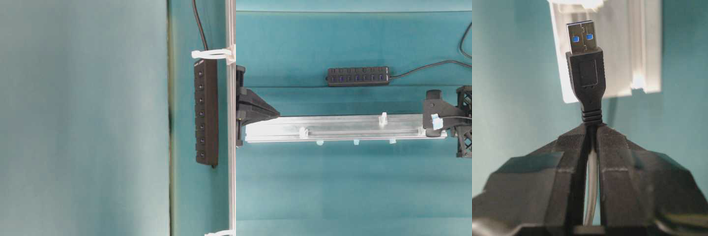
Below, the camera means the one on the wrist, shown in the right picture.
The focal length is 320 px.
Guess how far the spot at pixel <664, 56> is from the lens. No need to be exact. 0.21 m
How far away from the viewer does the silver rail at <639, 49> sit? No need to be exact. 0.20 m
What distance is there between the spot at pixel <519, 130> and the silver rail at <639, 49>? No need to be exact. 0.10 m
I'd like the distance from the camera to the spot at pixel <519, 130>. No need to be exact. 0.22 m
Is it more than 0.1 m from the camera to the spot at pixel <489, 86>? yes
